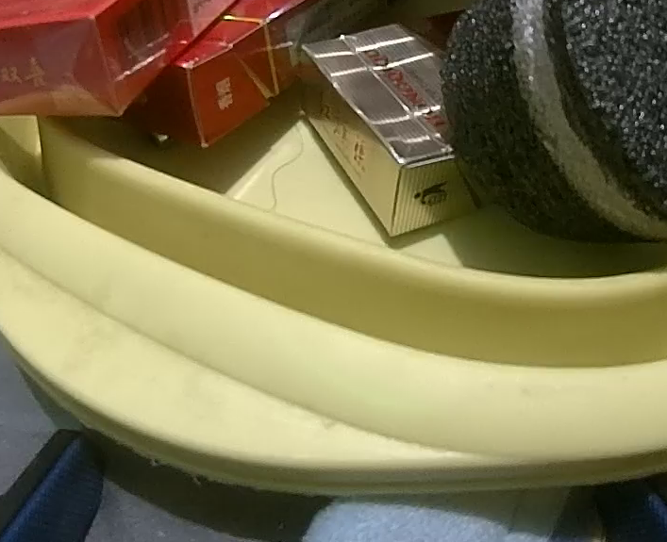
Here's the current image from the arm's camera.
closer one (the point at [170, 490], the round black foam block at [634, 76])	the round black foam block at [634, 76]
closer one (the yellow basin at [444, 397], the point at [469, 197])	the yellow basin at [444, 397]
closer one (the point at [550, 349], the silver pack at [396, 123])	the point at [550, 349]
closer one (the point at [298, 354], the point at [178, 494])	the point at [298, 354]
closer one (the point at [295, 446], the point at [327, 123])	the point at [295, 446]
the round black foam block at [634, 76] to the point at [550, 349] straight line	43mm
the yellow basin at [444, 397] / the silver pack at [396, 123] distance	71mm
